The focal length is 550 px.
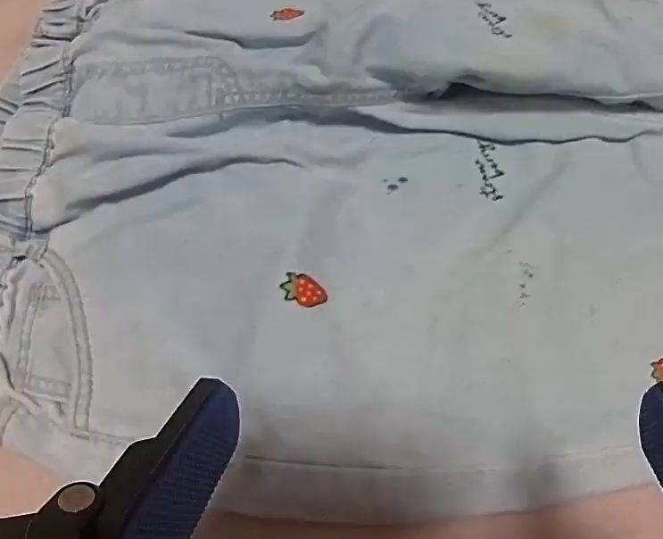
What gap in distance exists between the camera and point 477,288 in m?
0.196

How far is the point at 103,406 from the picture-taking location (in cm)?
17.4

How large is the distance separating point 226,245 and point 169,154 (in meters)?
0.047

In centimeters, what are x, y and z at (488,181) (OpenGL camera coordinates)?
(6.5, 3.6, -22.0)

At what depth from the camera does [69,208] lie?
20.4 cm

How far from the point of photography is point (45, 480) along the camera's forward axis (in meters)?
0.168

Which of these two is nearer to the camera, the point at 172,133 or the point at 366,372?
the point at 366,372

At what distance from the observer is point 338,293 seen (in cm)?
19.5

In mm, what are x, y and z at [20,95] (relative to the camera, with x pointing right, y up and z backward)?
(-155, 79, -229)

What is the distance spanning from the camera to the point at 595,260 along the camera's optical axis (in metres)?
0.200

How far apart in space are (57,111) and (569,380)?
23.9cm

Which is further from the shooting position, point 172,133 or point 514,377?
point 172,133

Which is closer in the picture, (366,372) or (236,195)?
(366,372)

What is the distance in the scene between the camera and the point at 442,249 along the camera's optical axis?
0.204 metres

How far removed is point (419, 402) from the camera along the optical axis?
177 millimetres

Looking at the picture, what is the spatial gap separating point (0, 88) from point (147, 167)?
11.0cm

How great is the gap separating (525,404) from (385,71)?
0.463ft

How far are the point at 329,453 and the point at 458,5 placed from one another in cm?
19.6

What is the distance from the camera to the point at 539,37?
0.220 metres

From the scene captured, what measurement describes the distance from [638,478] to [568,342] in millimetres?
58

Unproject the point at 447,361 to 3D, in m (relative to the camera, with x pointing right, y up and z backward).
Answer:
(0.039, -0.032, -0.183)
